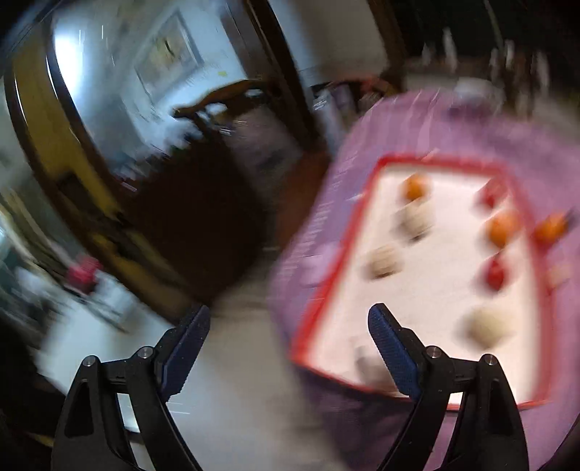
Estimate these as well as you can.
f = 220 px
> Which is closer to the camera if you compare the red-rimmed white tray at pixel 341,260 and the dark chair at pixel 218,98?
The red-rimmed white tray
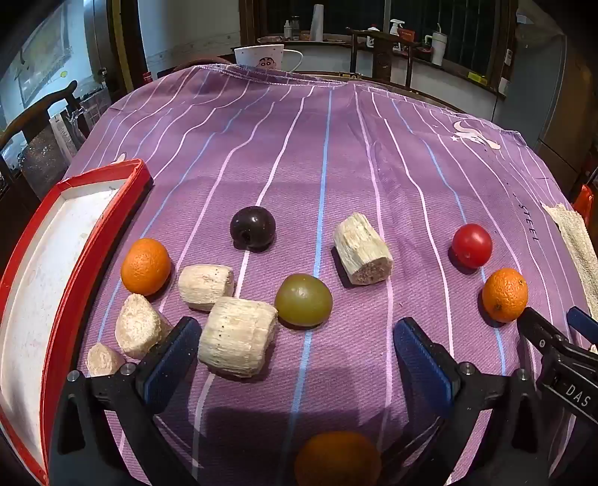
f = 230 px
> Which is closer to the camera if you compare the dark plum at pixel 252,228 and the purple striped cloth at pixel 336,150?
The dark plum
